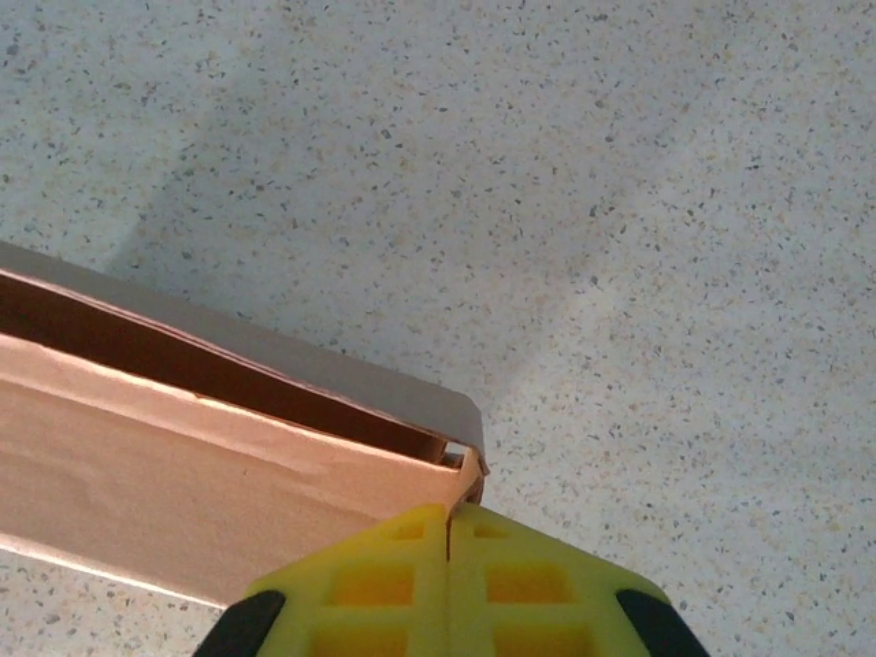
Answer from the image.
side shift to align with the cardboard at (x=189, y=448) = left by 5 cm
